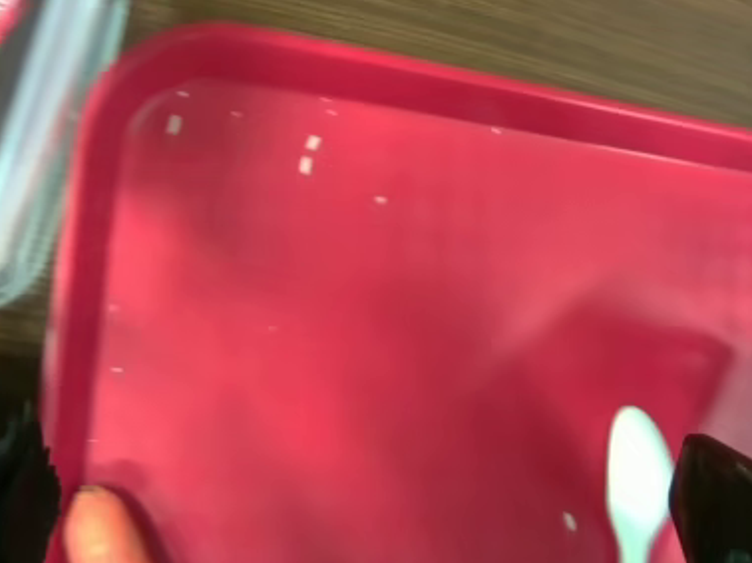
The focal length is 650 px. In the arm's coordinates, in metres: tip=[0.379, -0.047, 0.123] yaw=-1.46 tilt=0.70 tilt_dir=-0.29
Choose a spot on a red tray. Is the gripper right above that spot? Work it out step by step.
Red tray: at (410, 257)
Where the gripper would land: (237, 405)
Offset right in the image ≈ 0.064 m
Offset up in the image ≈ 0.055 m
Image right, in the arm's axes = (cos(yaw), sin(yaw)) = (cos(-1.46), sin(-1.46)) = (0.111, -0.994)
Image up, in the arm's axes = (-sin(yaw), cos(yaw)) = (0.994, 0.111)
Move = offset right × image right + offset up × image up = 0.064 × (0.111, -0.994) + 0.055 × (0.994, 0.111) = (0.062, -0.058) m
New position = tip + move = (0.379, -0.047) + (0.062, -0.058) = (0.441, -0.105) m
Distance to move = √(0.062² + (-0.058)²) = 0.085 m
Lined up (within 0.02 m)? 0.085 ≥ 0.02, so no
